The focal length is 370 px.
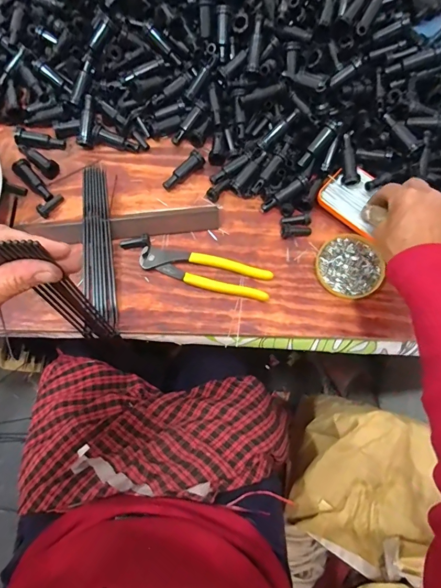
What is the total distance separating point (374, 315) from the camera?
46.4 cm

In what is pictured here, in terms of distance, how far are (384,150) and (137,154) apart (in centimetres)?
33.7

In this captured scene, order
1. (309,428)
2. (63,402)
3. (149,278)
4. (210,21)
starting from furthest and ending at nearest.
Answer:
(309,428), (63,402), (210,21), (149,278)

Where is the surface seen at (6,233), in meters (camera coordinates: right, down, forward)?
(-0.144, -0.040, 0.241)

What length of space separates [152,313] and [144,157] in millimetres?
233

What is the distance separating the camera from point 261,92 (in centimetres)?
50.8

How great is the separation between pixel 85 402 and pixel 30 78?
50.3 cm

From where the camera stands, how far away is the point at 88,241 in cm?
46.3

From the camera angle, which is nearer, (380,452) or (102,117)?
(102,117)

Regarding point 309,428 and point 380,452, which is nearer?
point 380,452

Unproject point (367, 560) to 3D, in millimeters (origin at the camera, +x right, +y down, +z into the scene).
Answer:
(251, 457, 636)

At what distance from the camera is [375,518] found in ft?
2.118

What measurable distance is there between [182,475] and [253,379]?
20.9cm

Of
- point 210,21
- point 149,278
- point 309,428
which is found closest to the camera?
point 149,278

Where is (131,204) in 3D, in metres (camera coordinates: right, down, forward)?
(-0.123, -0.123, 0.504)

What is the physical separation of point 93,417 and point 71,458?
0.067m

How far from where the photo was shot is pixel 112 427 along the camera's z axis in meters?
0.565

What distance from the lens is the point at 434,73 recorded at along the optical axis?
1.652 ft

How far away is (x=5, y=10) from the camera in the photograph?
55.1cm

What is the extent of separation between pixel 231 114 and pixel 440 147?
29.8 cm

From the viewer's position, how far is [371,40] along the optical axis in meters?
0.513

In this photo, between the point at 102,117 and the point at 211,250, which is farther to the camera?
the point at 102,117

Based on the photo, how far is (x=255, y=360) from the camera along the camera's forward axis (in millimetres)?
1157
